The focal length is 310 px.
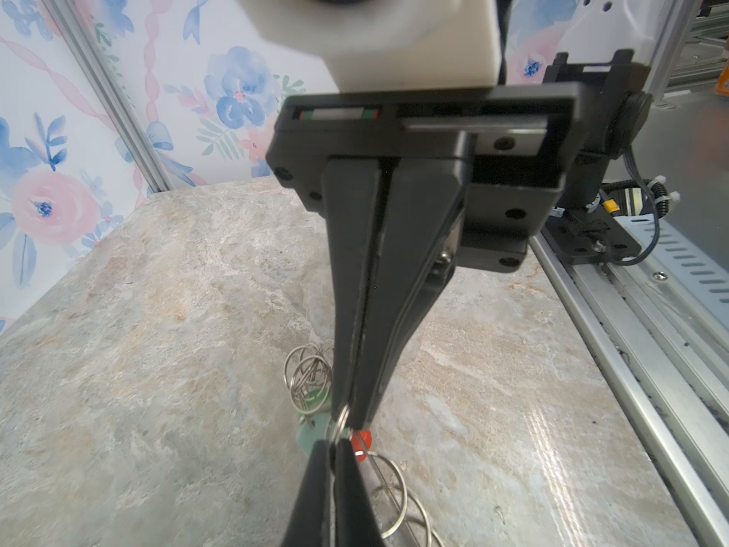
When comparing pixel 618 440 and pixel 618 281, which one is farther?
pixel 618 281

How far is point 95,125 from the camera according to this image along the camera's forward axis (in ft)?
1.892

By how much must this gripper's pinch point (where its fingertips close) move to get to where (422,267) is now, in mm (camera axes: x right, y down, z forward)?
(28, -54, 0)

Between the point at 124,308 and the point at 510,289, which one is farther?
the point at 124,308

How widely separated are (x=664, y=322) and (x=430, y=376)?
200 mm

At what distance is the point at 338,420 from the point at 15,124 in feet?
2.336

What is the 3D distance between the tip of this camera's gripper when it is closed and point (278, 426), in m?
0.180

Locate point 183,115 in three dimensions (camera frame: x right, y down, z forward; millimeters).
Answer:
(-398, -324, 636)

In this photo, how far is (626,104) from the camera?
1.041ft

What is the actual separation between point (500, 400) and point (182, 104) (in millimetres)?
756

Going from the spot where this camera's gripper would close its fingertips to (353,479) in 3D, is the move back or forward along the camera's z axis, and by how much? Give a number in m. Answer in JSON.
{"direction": "back", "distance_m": 0.018}

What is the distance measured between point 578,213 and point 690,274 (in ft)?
0.350

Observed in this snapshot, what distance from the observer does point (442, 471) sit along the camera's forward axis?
8.47 inches

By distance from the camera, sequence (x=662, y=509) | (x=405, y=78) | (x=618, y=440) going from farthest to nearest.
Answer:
(x=618, y=440) → (x=662, y=509) → (x=405, y=78)

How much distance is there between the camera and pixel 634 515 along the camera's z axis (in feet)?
0.636

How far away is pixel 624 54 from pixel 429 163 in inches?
12.77

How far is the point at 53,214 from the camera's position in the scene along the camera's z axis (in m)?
0.487

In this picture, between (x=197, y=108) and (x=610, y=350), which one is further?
(x=197, y=108)

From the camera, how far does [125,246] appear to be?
508 millimetres

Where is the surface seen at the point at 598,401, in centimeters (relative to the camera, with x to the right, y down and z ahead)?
(16.9, 8.8, 24.3)

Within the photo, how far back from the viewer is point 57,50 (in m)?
0.512

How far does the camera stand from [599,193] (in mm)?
411

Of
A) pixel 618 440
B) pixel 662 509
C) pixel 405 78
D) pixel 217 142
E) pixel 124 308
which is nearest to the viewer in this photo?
pixel 405 78

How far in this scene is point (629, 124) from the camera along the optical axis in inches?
12.74

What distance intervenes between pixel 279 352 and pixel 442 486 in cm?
17.7

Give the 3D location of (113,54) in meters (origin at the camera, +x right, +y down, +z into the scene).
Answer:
(-0.502, -0.408, 0.565)

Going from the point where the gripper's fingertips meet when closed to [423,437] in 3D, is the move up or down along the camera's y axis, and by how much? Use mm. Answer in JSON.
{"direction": "down", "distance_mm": 62}
